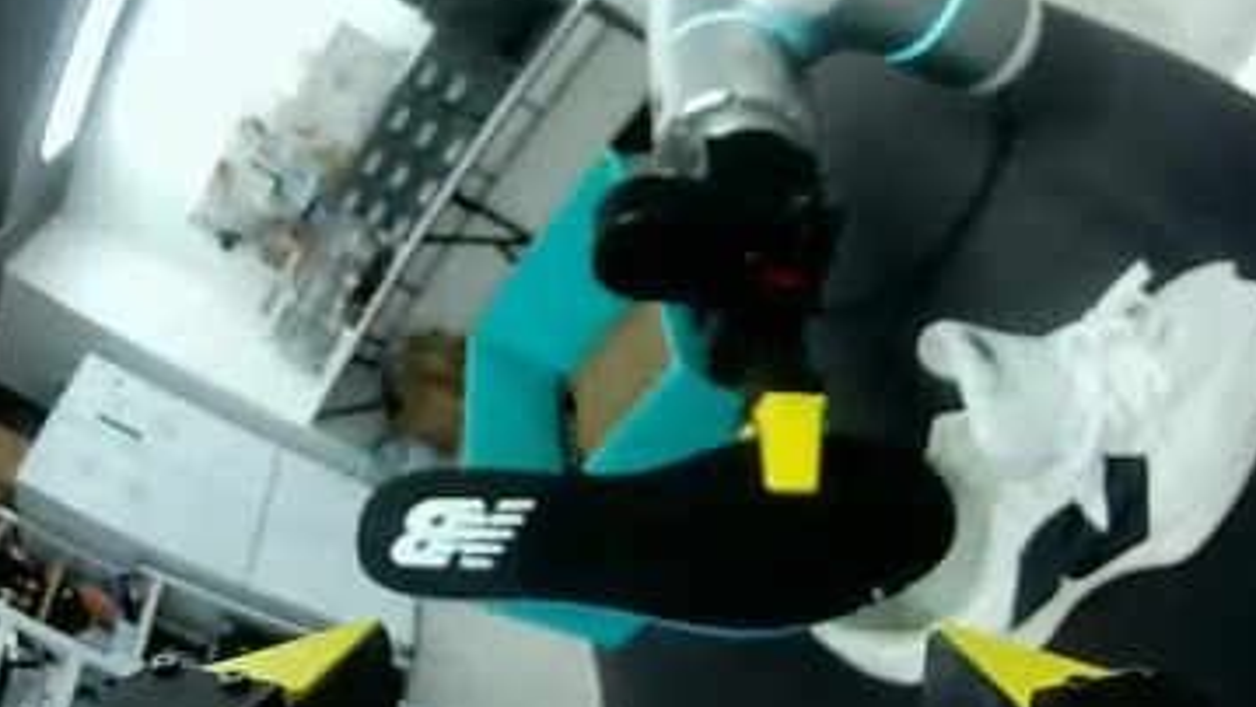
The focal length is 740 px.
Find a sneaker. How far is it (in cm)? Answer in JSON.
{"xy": [1107, 442], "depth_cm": 29.1}
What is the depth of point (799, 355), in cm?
33.0
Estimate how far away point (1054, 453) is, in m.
0.285
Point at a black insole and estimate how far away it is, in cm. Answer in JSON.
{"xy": [687, 544], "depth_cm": 29.2}
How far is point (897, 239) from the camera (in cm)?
58.8
